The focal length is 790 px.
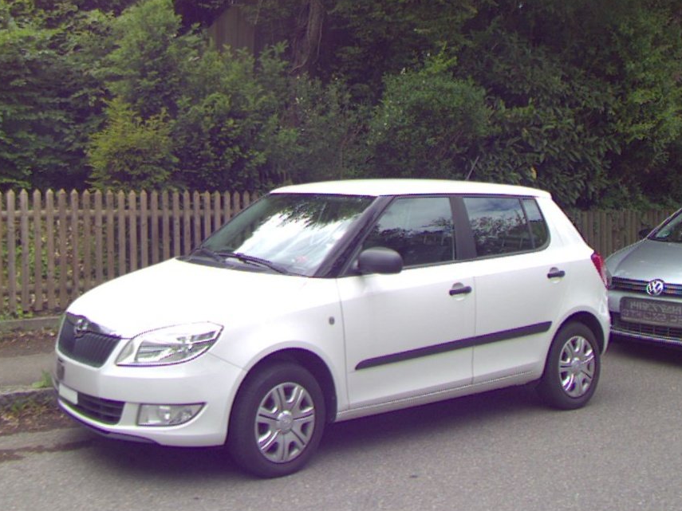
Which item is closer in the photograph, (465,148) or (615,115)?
(465,148)

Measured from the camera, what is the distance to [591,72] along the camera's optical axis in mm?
11205

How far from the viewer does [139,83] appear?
729cm

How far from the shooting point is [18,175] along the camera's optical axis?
7823 mm

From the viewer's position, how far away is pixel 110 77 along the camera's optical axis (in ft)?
27.2

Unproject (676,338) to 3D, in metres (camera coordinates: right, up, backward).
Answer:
(2.68, -0.62, -7.11)

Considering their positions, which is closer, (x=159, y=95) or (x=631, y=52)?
(x=159, y=95)

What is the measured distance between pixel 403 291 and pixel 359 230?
42 cm

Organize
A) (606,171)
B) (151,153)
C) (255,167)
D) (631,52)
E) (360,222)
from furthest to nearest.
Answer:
(606,171) > (631,52) > (255,167) > (151,153) > (360,222)

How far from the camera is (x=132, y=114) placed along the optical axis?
7310 millimetres

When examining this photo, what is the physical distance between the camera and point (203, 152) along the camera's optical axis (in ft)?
24.5

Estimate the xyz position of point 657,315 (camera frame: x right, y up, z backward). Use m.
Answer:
(2.59, -0.45, -7.24)

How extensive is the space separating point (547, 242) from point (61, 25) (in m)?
6.13

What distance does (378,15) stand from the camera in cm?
1166

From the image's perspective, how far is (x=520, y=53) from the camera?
10.4 metres

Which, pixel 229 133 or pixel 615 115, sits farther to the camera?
pixel 615 115

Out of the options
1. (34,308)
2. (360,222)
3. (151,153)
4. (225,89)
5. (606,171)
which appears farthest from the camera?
(606,171)

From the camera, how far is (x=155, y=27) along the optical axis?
7.45 m

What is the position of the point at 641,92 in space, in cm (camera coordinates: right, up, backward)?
(390, 210, -1107)

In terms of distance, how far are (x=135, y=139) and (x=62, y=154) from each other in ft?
5.54

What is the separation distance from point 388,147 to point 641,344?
3.21 metres

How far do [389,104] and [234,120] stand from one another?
2166mm

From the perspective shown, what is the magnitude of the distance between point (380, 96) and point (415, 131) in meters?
1.49
